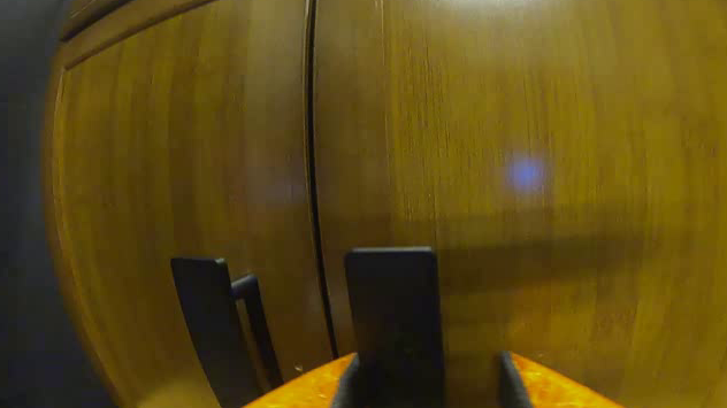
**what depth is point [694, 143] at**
10.0 cm

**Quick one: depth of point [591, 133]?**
11.5 cm

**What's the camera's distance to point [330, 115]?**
14.3 cm

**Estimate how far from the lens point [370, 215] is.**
14.3 cm

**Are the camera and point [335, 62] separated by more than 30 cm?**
no

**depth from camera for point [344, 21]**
13.8 cm

